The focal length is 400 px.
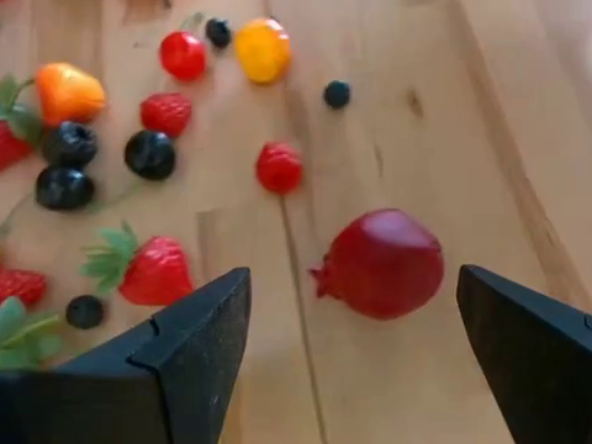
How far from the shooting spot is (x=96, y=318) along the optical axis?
0.630 ft

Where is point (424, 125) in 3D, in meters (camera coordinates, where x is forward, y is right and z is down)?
(0.217, 0.072, -0.054)

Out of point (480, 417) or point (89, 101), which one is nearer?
point (480, 417)

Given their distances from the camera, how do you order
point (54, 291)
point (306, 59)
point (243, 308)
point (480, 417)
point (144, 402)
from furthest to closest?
1. point (306, 59)
2. point (54, 291)
3. point (480, 417)
4. point (243, 308)
5. point (144, 402)

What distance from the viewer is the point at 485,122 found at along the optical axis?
21.5 centimetres

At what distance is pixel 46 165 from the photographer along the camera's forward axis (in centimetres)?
22.3

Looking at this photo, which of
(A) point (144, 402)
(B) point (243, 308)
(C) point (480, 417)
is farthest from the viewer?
(C) point (480, 417)

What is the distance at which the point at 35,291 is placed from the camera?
0.630ft

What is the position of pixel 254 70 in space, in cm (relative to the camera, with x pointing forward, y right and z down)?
(22.0, -2.2, -8.2)

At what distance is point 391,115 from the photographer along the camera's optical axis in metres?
0.22

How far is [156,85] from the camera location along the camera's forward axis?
0.774ft

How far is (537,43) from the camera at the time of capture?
0.752 ft

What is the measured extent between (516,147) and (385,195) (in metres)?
0.08

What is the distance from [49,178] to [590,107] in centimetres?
28.8

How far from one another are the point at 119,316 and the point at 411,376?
14.0 cm

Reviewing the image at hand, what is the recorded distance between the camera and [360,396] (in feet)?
0.58

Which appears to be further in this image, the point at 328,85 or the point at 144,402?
the point at 328,85

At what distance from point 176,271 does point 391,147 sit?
126 millimetres

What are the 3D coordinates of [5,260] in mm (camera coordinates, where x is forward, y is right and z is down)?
(208, -142, 19)

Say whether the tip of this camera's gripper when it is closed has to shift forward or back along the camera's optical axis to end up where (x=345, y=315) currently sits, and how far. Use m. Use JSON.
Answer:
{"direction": "forward", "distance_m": 0.081}

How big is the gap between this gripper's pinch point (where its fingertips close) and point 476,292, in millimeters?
28

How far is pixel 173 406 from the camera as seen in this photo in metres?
0.06

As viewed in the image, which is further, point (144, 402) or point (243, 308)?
point (243, 308)

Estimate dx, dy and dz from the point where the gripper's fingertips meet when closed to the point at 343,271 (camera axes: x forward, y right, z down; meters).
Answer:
(0.057, 0.001, 0.002)

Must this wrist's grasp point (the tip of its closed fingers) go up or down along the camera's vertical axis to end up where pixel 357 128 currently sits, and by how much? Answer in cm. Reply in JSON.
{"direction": "up", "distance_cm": 7.0}

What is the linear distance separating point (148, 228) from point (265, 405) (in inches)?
4.07

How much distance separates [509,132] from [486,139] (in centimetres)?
1.4
